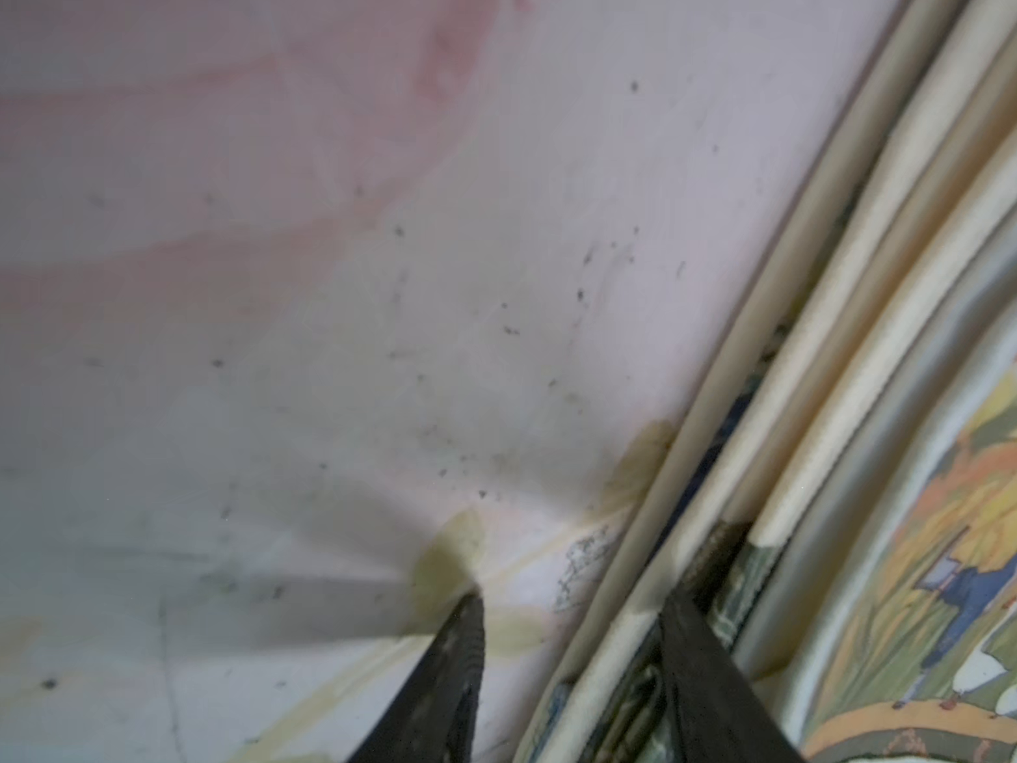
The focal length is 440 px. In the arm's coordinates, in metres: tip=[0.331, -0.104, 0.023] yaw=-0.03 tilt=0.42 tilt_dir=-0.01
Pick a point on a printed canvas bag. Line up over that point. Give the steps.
Printed canvas bag: at (1006, 497)
Going straight down, the gripper lands at: (560, 585)
Gap right in the image: about 0.132 m
Gap up in the image: about -0.003 m
Image right, in the arm's axes = (cos(yaw), sin(yaw)) = (cos(-0.03), sin(-0.03)) = (1.000, -0.030)
Image up, in the arm's axes = (-sin(yaw), cos(yaw)) = (0.030, 1.000)
Move = gap right * image right + gap up * image up = 0.132 * (1.000, -0.030) + (-0.003) * (0.030, 1.000) = (0.132, -0.007) m
Goal = tip + move = (0.331, -0.104) + (0.132, -0.007) = (0.463, -0.111) m
Length of the move = sqrt(0.132^2 + (-0.007)^2) = 0.132 m
Lined up before the move (within 0.02 m)? 0.132 >= 0.02, so no
